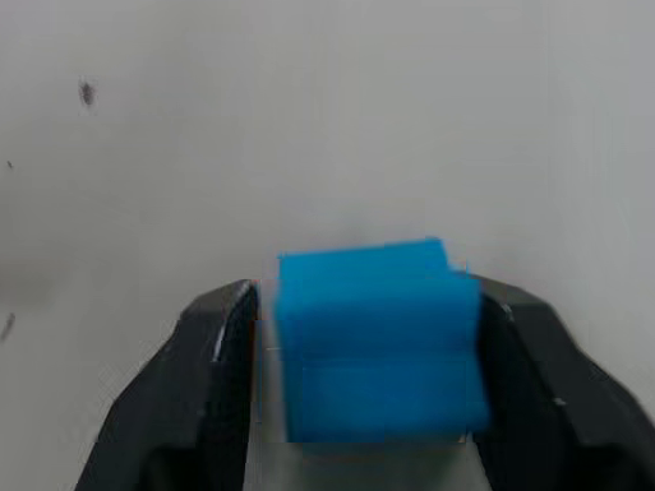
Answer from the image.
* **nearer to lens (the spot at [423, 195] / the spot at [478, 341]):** The spot at [478, 341]
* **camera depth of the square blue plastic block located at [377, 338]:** 3.2in
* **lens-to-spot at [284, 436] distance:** 3.5in
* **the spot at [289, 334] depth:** 3.2in
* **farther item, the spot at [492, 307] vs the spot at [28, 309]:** The spot at [28, 309]
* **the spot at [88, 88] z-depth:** 5.4in
